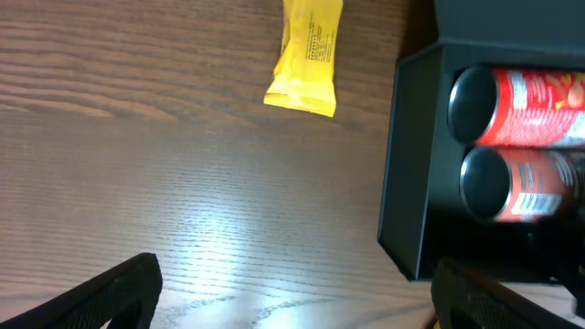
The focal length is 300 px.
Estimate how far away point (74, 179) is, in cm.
28.9
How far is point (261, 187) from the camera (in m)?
0.30
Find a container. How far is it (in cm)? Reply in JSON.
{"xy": [516, 108], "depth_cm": 23.8}
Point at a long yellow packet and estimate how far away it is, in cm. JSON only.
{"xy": [302, 90], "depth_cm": 26.3}
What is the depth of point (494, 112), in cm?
23.9
